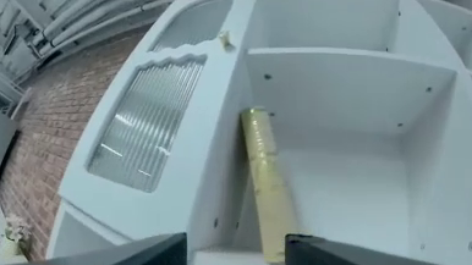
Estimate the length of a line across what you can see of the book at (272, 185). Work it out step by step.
Real size ≈ 4.6 cm
Opposite edges: (252, 189), (285, 184)
Size in the image = sqrt((285 - 252)^2 + (189 - 184)^2) = 33 px
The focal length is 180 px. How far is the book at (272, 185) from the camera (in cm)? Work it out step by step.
Depth = focal length * real size / size in the image = 180 * 4.6 / 33 = 25.1 cm
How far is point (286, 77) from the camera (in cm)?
32.8
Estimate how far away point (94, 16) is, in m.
1.19
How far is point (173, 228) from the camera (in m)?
0.18
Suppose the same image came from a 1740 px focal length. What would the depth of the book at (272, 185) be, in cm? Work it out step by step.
Depth = focal length * real size / size in the image = 1740 * 4.6 / 33 = 242.5 cm
